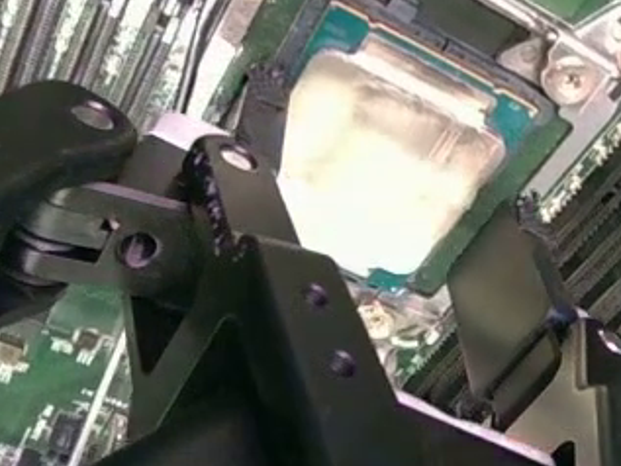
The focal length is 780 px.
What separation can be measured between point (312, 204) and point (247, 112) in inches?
1.14

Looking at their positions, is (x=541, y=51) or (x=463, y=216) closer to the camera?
(x=541, y=51)

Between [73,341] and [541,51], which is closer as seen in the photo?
[541,51]

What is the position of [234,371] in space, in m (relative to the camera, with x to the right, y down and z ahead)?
(-0.009, 0.016, 0.091)

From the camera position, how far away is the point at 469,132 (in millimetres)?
147

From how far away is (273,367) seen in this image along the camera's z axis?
0.254 ft

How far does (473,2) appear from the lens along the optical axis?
13.8 cm

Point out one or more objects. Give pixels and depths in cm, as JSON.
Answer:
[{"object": "cpu", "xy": [386, 155], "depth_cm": 15.0}]

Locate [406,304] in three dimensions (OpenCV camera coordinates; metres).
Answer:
(0.022, 0.016, 0.178)

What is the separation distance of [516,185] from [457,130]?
23 mm

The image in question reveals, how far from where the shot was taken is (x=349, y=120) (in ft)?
0.48

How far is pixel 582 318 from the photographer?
121 mm

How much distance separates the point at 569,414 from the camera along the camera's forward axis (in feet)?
0.33

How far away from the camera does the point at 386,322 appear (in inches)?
7.06

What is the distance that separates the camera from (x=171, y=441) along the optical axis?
7.0cm

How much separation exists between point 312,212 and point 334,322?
0.246ft
